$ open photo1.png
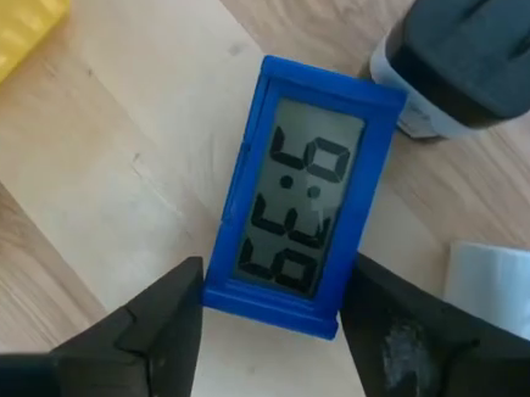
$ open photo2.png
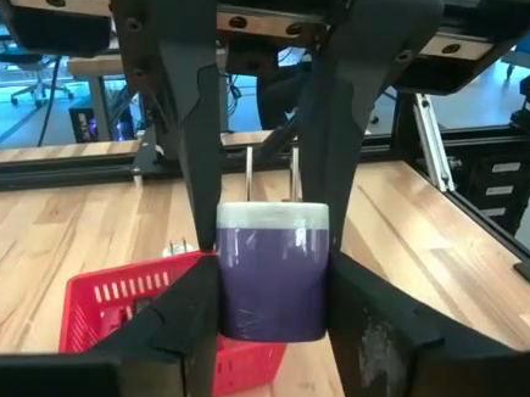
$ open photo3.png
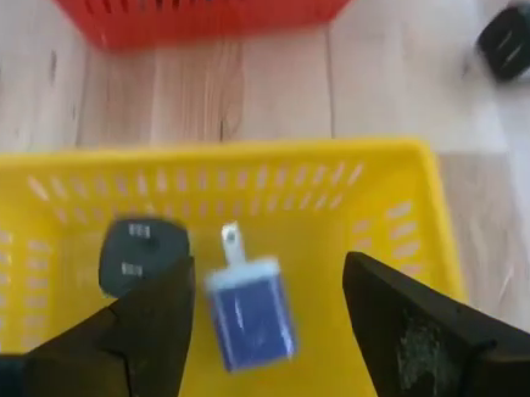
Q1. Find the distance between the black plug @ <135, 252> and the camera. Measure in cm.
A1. Close to 12.9cm.

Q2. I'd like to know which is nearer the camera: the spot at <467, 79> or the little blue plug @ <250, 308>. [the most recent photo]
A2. Closer: the little blue plug @ <250, 308>

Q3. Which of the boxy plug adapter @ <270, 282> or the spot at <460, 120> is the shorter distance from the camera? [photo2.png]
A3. The boxy plug adapter @ <270, 282> sits closer.

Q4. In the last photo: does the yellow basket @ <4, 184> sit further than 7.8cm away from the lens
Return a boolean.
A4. True

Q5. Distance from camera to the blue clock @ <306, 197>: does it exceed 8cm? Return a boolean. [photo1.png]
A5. True

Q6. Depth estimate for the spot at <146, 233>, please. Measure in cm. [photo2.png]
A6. Roughly 46.8cm.

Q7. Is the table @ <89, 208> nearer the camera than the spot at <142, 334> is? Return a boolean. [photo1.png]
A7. False

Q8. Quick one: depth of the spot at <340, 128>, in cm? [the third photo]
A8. The spot at <340, 128> sits about 19.8cm away.

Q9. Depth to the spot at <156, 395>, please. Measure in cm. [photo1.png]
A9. Somewhere near 6.2cm.

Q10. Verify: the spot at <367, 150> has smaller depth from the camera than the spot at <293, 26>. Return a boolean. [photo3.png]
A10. True

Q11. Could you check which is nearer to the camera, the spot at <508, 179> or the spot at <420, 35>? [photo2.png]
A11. Closer: the spot at <420, 35>

